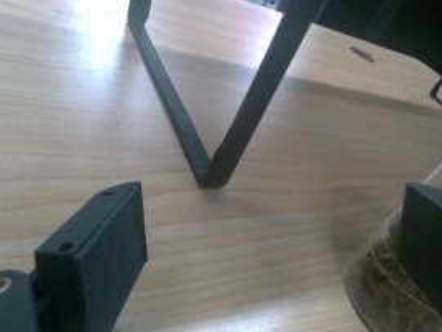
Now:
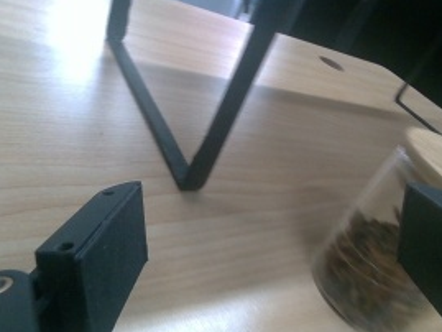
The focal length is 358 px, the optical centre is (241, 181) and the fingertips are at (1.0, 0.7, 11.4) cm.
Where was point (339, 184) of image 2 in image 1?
[373, 185]
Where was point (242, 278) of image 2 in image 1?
[266, 289]
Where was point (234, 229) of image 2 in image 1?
[258, 232]
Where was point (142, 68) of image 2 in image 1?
[164, 54]
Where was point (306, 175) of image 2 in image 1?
[338, 173]
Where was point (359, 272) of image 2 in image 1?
[399, 288]
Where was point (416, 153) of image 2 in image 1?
out of view
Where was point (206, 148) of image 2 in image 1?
[229, 142]
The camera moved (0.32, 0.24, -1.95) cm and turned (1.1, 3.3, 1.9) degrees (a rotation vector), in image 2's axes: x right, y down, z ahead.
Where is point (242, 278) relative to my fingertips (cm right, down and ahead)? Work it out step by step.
Same point in image 1: (266, 289)
Lens distortion: small
Corrected for the turn = (266, 289) rotated by (-1.1, -3.3, -1.9) degrees = (249, 296)
Disparity in y = 296 - 278 = 18 px
Pixels from centre = 296 - 181 = 115 px
Depth = (focal length × move down - pixels from centre × move ahead) / disparity = (358 × 0.24 - 115 × (-1.95)) / 18 = (85.92 - (-224.25)) / 18 = 310.17 / 18 = 17.2 cm
Right of the camera = (x - centre x) × depth / focal length = (242 - 241) × 17.2 / 358 = 0.0 cm
Down from the camera = (y - centre y) × depth / focal length = (278 - 181) × 17.2 / 358 = 4.7 cm
Offset = (right, down, depth) - fingertips = (0.0, 4.7, 17.2) - (1.0, 0.7, 11.4) = (-1.0, 4.0, 5.8) cm
Between the fingers? no
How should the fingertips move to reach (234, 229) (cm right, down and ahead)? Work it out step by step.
Same point in image 1: (258, 232)
Lens distortion: small
Corrected for the turn = (258, 232) rotated by (-1.1, -3.3, -1.9) degrees = (239, 239)
Disparity in y = 239 - 229 = 10 px
Pixels from centre = 239 - 181 = 58 px
Depth = (focal length × move down - pixels from centre × move ahead) / disparity = (358 × 0.24 - 58 × (-1.95)) / 10 = (85.92 - (-113.1)) / 10 = 199.02 / 10 = 19.9 cm
Right of the camera = (x - centre x) × depth / focal length = (234 - 241) × 19.9 / 358 = -0.4 cm
Down from the camera = (y - centre y) × depth / focal length = (229 - 181) × 19.9 / 358 = 2.7 cm
Offset = (right, down, depth) - fingertips = (-0.4, 2.7, 19.9) - (1.0, 0.7, 11.4) = (-1.4, 2.0, 8.5) cm
Between the fingers? no
